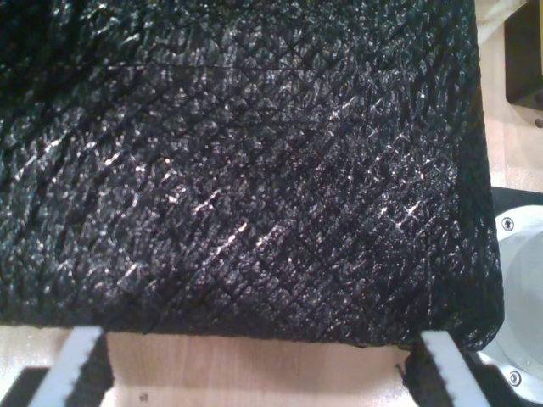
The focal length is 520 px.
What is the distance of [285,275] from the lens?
20.1 centimetres

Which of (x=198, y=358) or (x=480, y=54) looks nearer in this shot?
(x=198, y=358)

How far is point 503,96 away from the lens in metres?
0.364

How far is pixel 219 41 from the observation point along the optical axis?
218 millimetres

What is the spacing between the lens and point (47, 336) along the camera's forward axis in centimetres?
26.5

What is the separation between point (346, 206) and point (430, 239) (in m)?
0.040

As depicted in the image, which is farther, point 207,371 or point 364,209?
point 207,371

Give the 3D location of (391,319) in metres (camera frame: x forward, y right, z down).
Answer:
(0.210, 0.048, 0.045)

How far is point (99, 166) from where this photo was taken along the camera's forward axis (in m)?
0.191

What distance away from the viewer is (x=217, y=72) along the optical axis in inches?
8.40

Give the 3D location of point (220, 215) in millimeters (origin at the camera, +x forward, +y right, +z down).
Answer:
(198, -20, 3)

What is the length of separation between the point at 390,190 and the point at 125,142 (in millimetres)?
109

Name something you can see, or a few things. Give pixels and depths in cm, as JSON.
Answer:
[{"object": "wooden table", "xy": [254, 365], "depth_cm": 28.7}]

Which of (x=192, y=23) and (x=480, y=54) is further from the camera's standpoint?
(x=480, y=54)

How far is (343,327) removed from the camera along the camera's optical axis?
8.09 inches

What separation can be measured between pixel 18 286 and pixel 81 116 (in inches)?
2.55

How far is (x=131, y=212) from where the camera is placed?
190 mm

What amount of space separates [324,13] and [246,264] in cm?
12.1
